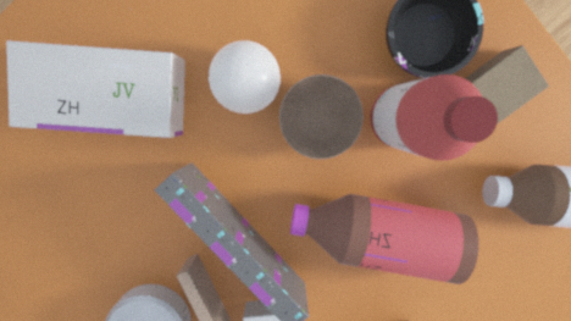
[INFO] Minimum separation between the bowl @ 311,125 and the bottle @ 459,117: 0.013 m
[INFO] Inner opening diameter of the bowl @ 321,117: 0.079 m
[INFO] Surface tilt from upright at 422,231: 58 deg
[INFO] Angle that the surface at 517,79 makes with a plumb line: 90 deg
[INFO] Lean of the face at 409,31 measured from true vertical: 90 deg
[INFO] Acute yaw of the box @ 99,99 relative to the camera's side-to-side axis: 4 deg
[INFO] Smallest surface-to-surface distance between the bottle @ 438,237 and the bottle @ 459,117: 0.051 m
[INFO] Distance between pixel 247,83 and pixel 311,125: 0.095 m
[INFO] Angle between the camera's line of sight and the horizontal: 83 deg
